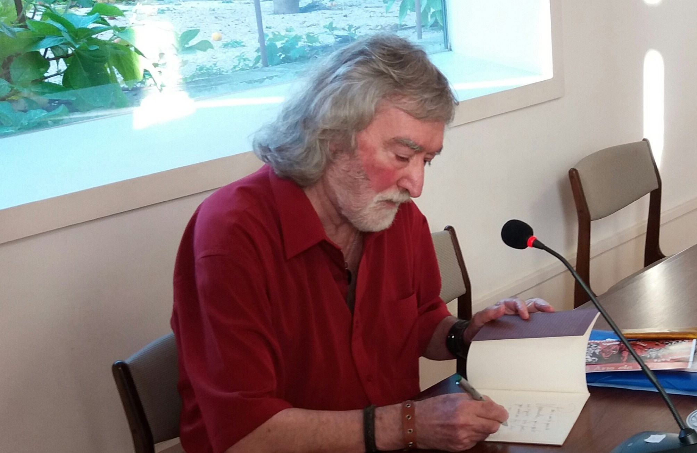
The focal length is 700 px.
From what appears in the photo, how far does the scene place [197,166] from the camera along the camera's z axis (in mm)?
1766

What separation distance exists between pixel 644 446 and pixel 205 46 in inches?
62.9

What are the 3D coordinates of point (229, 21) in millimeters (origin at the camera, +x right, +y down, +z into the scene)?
(-359, -617, 2092)

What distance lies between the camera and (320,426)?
3.77ft

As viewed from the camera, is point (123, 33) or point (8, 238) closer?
point (8, 238)

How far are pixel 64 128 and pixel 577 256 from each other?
1.77 meters

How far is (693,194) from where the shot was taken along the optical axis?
3.31 metres

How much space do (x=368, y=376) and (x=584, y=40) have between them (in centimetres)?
190

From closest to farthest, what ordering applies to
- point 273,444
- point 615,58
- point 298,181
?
point 273,444
point 298,181
point 615,58

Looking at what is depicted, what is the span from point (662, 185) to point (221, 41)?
2111 mm

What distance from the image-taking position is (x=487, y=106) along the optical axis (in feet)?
7.80

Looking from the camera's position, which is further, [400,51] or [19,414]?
[19,414]

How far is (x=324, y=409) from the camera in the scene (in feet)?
4.35

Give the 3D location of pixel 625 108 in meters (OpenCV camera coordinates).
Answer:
(1.17, -0.50, 2.94)

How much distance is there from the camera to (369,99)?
1.25 meters

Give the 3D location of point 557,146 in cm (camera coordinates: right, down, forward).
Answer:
(81, -31, 269)

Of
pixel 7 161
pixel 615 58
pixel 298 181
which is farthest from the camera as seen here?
pixel 615 58

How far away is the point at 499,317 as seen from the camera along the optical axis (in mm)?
1358

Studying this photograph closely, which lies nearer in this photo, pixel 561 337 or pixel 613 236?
pixel 561 337

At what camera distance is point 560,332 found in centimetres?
119

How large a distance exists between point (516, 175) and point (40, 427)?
5.79 feet

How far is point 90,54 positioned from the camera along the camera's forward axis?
71.7 inches

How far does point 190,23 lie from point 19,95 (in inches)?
20.7
